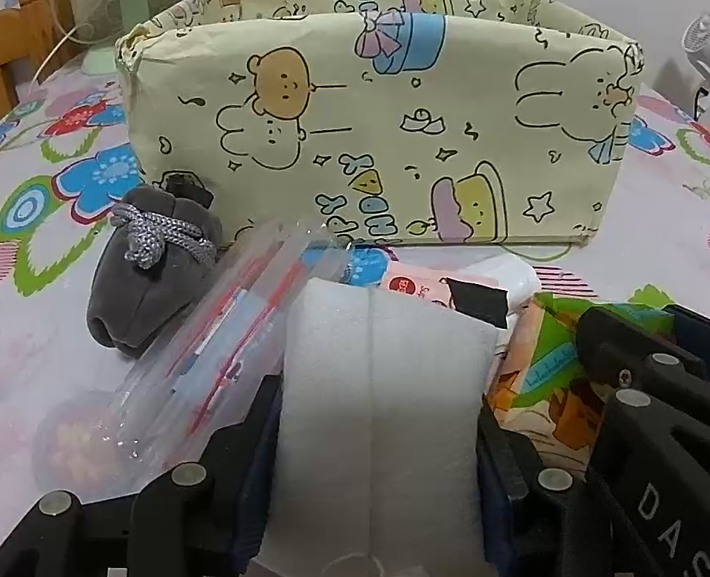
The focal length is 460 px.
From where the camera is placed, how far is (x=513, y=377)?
0.131m

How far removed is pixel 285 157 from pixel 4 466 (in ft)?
0.500

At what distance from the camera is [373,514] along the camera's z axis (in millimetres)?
83

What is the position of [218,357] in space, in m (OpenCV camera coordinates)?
(-0.039, 0.020, 0.127)

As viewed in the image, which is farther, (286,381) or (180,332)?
(180,332)

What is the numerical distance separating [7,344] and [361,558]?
0.565 ft

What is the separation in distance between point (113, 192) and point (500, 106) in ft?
0.681

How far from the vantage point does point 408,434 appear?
0.088 m

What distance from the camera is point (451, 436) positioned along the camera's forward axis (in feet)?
0.291

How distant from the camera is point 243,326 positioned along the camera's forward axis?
13.3cm

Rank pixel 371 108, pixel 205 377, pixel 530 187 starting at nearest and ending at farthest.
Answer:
pixel 205 377, pixel 371 108, pixel 530 187

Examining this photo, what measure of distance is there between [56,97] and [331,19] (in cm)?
41.4

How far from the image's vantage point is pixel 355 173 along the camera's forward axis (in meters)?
0.162

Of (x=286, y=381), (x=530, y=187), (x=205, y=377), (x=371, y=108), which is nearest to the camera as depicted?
(x=286, y=381)

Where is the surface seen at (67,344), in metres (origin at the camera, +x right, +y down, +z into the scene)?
(-0.116, 0.023, 0.159)

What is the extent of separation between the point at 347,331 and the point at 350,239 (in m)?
0.096

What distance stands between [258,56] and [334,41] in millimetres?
24

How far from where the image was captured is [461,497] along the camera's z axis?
0.084 meters

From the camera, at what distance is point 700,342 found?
0.107 m

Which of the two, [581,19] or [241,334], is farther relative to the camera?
[581,19]

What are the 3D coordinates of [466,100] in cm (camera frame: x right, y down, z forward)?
(3.8, -6.3, 14.3)

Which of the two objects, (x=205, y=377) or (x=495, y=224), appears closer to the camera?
(x=205, y=377)

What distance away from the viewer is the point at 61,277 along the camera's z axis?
18.7 cm
